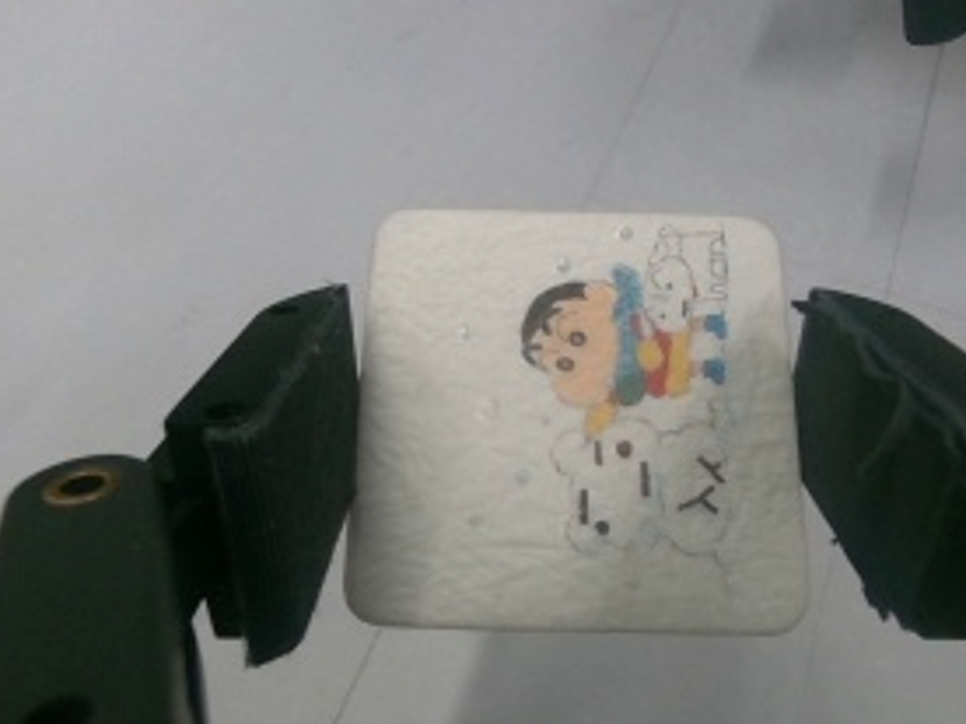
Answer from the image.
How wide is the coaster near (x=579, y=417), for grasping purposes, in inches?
about 2.1in
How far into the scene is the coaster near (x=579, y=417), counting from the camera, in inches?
about 3.6in
